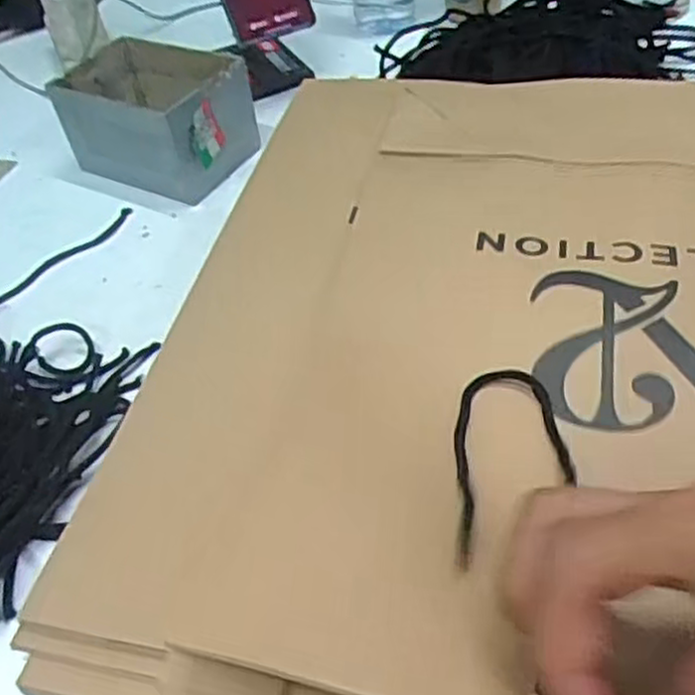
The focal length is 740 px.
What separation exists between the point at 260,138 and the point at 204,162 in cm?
8.9

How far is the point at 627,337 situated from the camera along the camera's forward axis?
1.176 ft

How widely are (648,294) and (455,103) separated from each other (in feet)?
0.68

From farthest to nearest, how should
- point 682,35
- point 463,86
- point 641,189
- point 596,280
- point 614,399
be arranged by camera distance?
1. point 682,35
2. point 463,86
3. point 641,189
4. point 596,280
5. point 614,399

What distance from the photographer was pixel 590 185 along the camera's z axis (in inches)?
18.07

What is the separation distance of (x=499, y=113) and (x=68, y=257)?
34.0 cm

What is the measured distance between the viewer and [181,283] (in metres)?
0.54

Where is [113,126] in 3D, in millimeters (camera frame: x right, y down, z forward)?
(-189, -178, 599)

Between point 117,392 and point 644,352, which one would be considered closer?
point 644,352

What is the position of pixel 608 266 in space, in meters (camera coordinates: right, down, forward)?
(0.138, -0.043, 0.392)

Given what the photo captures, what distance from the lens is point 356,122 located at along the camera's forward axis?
20.27 inches

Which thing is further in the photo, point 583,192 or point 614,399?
point 583,192

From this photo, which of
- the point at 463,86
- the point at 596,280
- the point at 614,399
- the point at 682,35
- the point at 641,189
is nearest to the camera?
the point at 614,399

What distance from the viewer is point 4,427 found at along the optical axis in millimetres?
450

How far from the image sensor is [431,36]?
65.8 centimetres

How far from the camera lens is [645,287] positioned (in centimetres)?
38.5

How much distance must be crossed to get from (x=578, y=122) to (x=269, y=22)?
0.33 m

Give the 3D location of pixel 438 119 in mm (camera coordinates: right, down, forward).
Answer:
(60, -150, 489)

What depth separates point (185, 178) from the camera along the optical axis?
0.61 m

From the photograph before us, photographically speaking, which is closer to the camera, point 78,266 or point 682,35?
point 78,266

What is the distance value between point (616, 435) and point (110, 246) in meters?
0.41

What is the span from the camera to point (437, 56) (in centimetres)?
66.5
